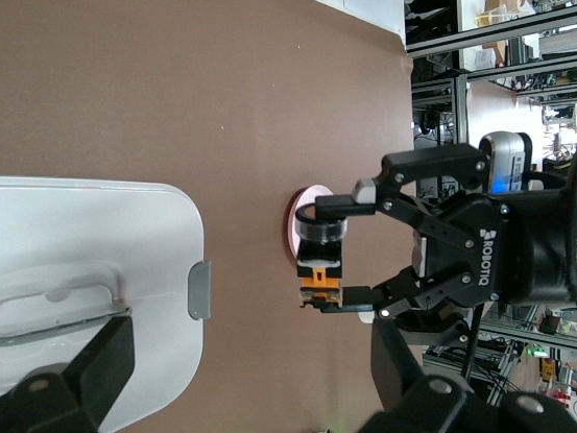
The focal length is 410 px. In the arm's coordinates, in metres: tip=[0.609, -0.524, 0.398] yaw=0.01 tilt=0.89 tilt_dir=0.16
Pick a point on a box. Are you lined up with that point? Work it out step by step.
Box: at (66, 286)
Where the gripper would land if lowered straight down: (28, 274)
Error right in the image: about 0.030 m
Error up in the image: about -0.014 m
Image right, in the arm's axes = (cos(yaw), sin(yaw)) = (cos(0.01), sin(0.01)) = (1.000, 0.010)
Image up, in the arm's axes = (-sin(yaw), cos(yaw)) = (-0.010, 1.000)
Move = error right * image right + error up * image up = 0.030 * (1.000, 0.010) + (-0.014) * (-0.010, 1.000) = (0.030, -0.014) m
Goal = tip + move = (0.609, -0.524) + (0.030, -0.014) = (0.639, -0.538) m
Distance to move = sqrt(0.030^2 + (-0.014)^2) = 0.033 m
Lined up (within 0.02 m)? 0.033 >= 0.02, so no
